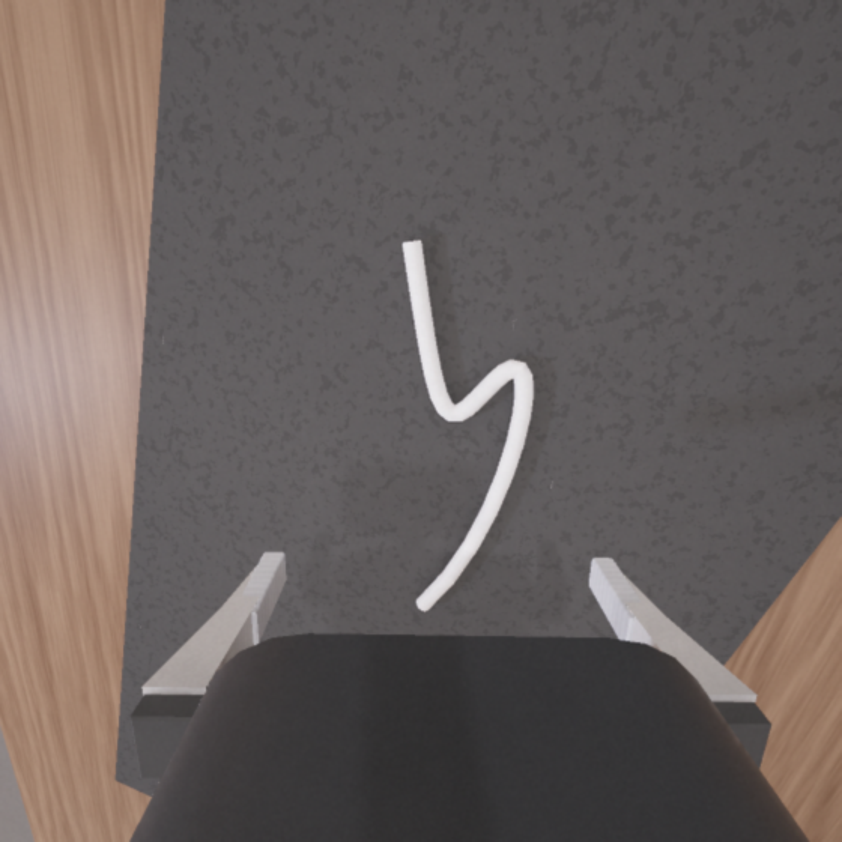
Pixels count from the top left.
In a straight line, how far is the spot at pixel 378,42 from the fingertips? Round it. Looks like 17 centimetres.
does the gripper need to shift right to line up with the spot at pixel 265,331 No
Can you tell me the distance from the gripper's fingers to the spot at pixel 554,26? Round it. About 17 centimetres from the spot at pixel 554,26.
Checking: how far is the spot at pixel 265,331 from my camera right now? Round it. I'd say 21 centimetres.
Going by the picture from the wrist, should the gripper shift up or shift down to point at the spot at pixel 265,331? It's up.
